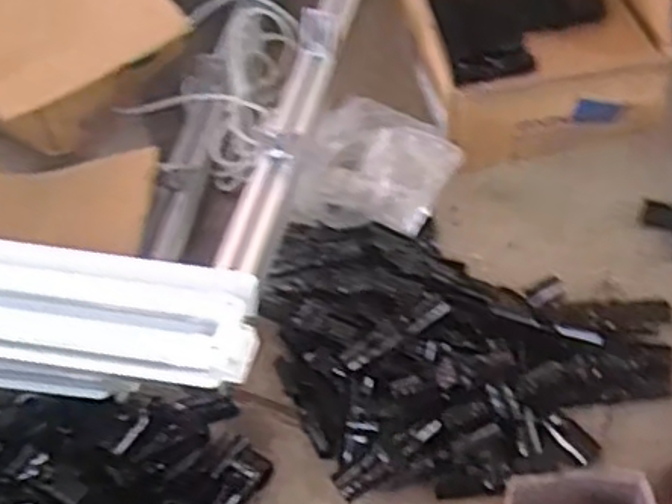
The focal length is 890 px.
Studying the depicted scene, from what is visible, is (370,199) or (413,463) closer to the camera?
(413,463)

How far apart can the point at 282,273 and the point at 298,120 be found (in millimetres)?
190

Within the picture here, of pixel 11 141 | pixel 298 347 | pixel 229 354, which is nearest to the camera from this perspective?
pixel 229 354

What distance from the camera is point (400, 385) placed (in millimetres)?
917

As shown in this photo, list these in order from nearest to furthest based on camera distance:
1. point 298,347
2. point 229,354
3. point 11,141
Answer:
point 229,354 → point 298,347 → point 11,141

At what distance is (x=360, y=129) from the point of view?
1124mm

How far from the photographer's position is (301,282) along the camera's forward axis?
105.3 centimetres

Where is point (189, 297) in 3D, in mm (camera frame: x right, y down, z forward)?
(-158, 52, 1008)

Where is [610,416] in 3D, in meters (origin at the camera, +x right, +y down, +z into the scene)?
(0.298, 0.179, 0.924)

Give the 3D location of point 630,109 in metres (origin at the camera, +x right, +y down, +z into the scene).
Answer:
(0.388, -0.189, 1.145)

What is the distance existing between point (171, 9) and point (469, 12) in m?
0.420

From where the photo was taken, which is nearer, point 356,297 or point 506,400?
point 506,400

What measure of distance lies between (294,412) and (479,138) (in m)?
0.428

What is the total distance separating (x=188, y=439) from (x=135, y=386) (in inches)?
3.75

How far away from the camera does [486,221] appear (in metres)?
1.147

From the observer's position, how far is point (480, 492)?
0.875 metres

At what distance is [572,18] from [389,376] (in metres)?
0.616

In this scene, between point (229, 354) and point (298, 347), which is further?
point (298, 347)

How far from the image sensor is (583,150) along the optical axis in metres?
1.163

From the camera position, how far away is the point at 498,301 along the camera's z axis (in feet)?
3.176

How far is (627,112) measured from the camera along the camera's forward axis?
114.1 centimetres

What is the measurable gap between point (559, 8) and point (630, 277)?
421 mm

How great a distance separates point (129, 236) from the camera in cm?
110.6
